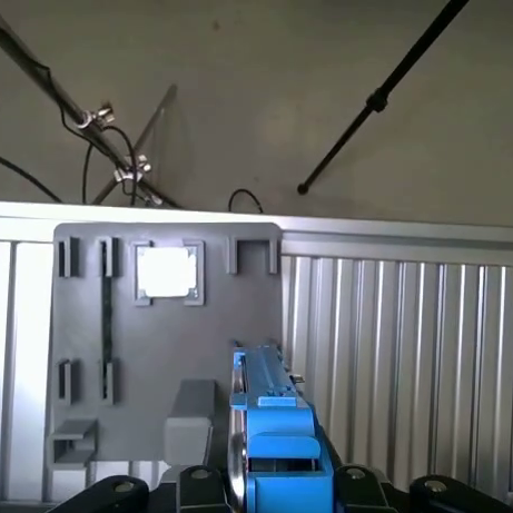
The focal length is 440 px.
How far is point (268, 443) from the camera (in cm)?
10.2
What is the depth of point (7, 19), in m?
1.239
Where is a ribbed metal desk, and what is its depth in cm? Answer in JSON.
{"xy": [435, 367], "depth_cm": 41.3}
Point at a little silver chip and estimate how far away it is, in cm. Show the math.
Position in the image: (167, 272)
Opposite edges: (137, 272), (196, 272)
Apparent span = 196 − 137 = 59 px
Actual span ≈ 5.2 cm
Distance = focal length × actual span / apparent span = 440 × 5.2 / 59 = 38.8 cm
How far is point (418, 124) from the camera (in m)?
1.275
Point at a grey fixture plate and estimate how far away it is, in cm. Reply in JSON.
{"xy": [211, 346], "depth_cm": 40.0}
